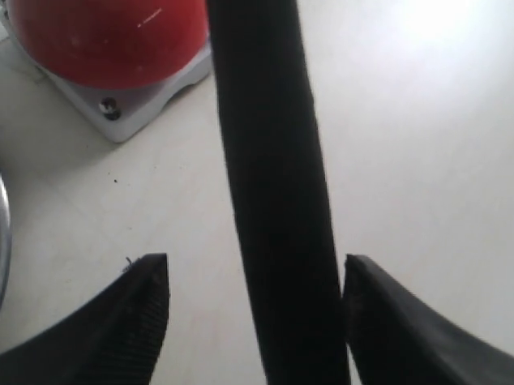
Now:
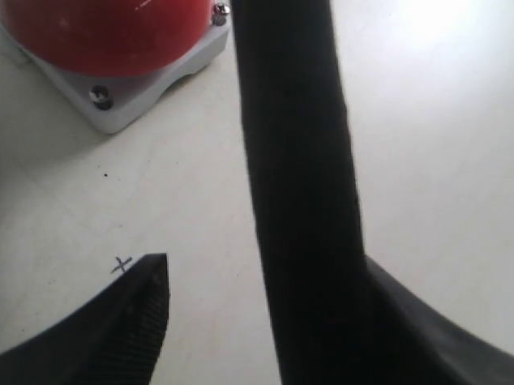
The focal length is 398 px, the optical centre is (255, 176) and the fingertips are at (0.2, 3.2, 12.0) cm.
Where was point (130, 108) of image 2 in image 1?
[136, 117]
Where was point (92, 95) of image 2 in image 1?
[101, 106]
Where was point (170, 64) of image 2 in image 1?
[172, 75]
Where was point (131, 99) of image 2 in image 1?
[137, 109]
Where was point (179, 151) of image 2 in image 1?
[183, 157]
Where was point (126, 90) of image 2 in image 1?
[132, 101]
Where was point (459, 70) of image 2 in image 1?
[454, 69]
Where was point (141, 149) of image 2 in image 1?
[147, 156]
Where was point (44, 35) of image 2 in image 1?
[58, 52]
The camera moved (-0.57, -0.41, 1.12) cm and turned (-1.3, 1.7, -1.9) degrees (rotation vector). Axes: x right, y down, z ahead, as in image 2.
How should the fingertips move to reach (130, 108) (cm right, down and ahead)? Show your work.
Same point in image 1: (136, 117)
Lens distortion: small
With the camera's turn undone = (136, 117) rotated by (1.3, -1.7, 1.9) degrees = (125, 103)
Disparity in x = 125 - 130 = -5 px, too small to triangulate
Estimated depth ≈ 18.4 cm
Right of the camera = (x - centre x) × depth / focal length = (130 - 255) × 18.4 / 398 = -5.8 cm
Down from the camera = (y - centre y) × depth / focal length = (108 - 176) × 18.4 / 398 = -3.1 cm
Offset = (right, down, depth) - fingertips = (-5.8, -3.1, 18.4) - (0.2, 3.2, 12.0) = (-6.0, -6.3, 6.4) cm
Between the fingers? no
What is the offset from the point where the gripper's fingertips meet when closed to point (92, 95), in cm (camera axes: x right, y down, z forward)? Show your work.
Same point in image 1: (101, 106)
Lens distortion: small
With the camera's turn undone = (101, 106) rotated by (1.3, -1.7, 1.9) degrees = (89, 90)
Disparity in y = 90 - 95 = -5 px, too small to triangulate
Estimated depth ≈ 16.9 cm
Right of the camera = (x - centre x) × depth / focal length = (92 - 255) × 16.9 / 398 = -6.9 cm
Down from the camera = (y - centre y) × depth / focal length = (95 - 176) × 16.9 / 398 = -3.4 cm
Offset = (right, down, depth) - fingertips = (-6.9, -3.4, 16.9) - (0.2, 3.2, 12.0) = (-7.1, -6.6, 4.9) cm
Between the fingers? no
